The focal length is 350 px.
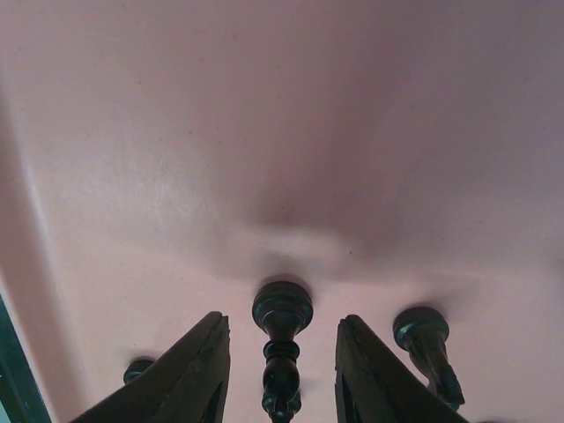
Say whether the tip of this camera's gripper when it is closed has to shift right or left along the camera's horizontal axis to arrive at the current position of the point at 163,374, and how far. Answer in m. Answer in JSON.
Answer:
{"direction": "left", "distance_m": 0.021}

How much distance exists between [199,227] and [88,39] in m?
0.053

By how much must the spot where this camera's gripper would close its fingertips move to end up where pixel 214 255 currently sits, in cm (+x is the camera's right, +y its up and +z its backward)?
(-2.2, 2.0, -1.0)

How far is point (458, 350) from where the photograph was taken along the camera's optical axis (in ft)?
0.403

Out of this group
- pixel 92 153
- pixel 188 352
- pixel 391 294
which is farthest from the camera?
pixel 391 294

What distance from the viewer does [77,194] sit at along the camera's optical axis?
0.096 metres

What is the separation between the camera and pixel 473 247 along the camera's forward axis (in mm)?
101

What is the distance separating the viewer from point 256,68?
0.078 metres

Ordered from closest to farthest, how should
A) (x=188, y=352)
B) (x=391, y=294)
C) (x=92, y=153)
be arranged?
(x=188, y=352) < (x=92, y=153) < (x=391, y=294)

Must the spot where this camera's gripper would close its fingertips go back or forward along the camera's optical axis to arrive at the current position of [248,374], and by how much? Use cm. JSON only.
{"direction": "forward", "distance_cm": 3.8}

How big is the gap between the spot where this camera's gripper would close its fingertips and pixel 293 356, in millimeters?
7

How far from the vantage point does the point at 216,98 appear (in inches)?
3.23

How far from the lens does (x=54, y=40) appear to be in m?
0.077

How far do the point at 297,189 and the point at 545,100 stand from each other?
63 mm

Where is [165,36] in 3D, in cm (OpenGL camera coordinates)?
(-2.6, 3.9, -7.6)

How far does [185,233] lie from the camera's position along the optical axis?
101mm

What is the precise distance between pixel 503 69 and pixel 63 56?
0.100 m

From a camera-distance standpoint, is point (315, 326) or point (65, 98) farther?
point (315, 326)

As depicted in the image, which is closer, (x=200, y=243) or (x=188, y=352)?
(x=188, y=352)

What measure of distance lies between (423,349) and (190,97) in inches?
3.87

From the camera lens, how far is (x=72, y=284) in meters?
0.112

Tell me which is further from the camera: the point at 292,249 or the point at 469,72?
the point at 292,249

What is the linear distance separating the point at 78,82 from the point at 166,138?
0.91 inches

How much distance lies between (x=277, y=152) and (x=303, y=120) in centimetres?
1.1

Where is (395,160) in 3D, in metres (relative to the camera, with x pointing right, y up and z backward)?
(0.029, 0.013, -0.088)

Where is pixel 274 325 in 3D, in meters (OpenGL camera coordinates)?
(-0.002, -0.034, -0.102)

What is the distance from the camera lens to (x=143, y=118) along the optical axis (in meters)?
0.085
